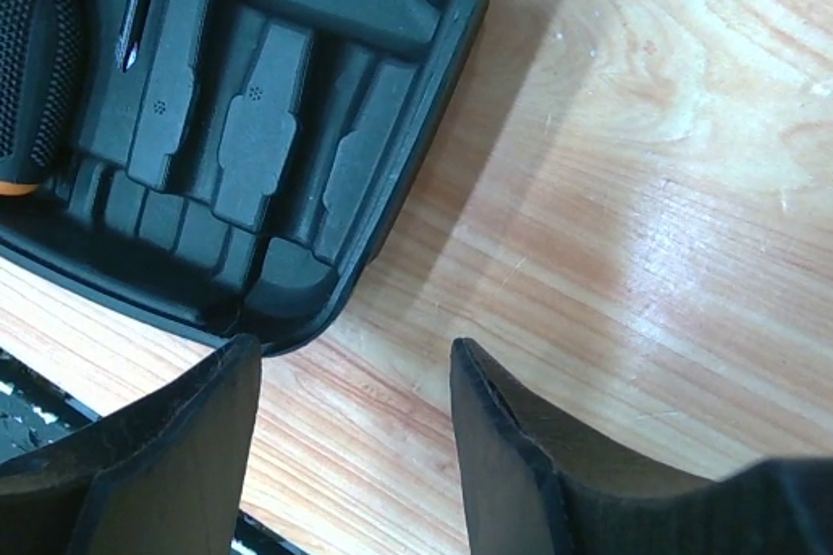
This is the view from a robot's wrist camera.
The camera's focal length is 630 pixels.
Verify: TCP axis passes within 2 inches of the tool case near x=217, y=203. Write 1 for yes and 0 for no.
1
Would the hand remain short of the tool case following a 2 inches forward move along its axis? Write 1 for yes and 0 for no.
0
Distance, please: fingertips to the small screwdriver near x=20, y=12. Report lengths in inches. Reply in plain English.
About 4.8 inches.
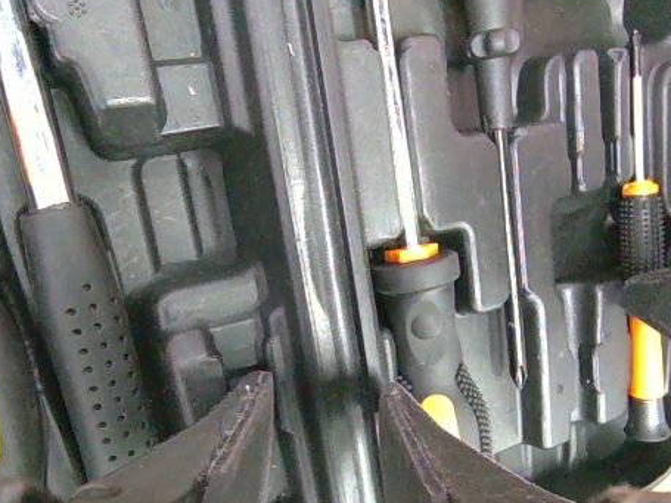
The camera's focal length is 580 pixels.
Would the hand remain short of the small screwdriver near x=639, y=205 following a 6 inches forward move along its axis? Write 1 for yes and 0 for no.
0
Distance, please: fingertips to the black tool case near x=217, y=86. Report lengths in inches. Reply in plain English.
About 3.1 inches.
